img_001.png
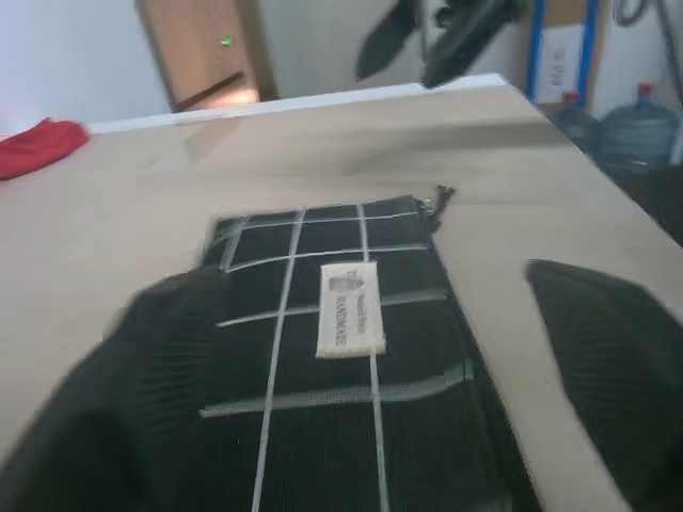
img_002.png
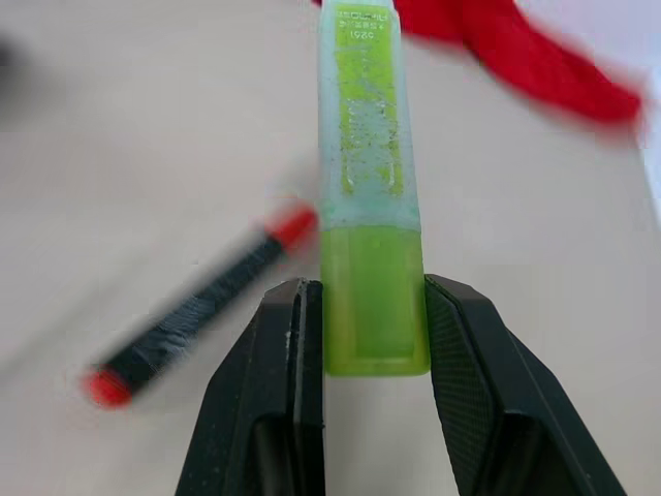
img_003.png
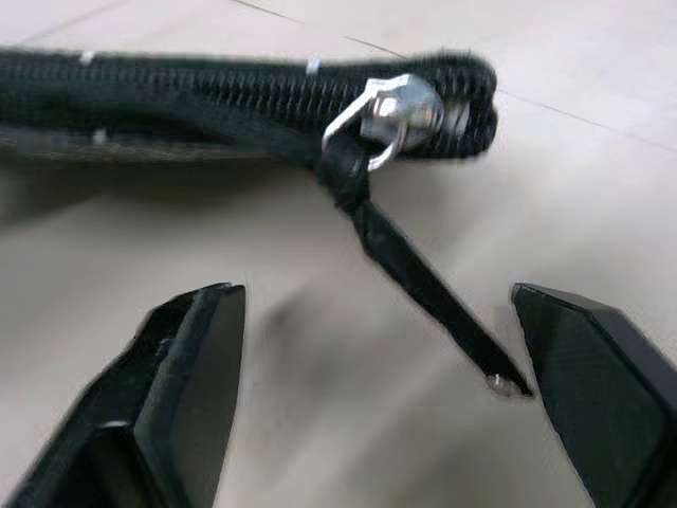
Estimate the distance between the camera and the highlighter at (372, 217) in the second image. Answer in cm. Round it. 10
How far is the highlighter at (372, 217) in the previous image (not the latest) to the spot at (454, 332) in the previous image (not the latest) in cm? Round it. 3
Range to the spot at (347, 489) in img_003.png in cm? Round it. 10
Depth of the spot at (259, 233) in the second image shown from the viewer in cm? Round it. 20
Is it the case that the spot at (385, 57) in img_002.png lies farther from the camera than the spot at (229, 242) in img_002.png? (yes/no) No.
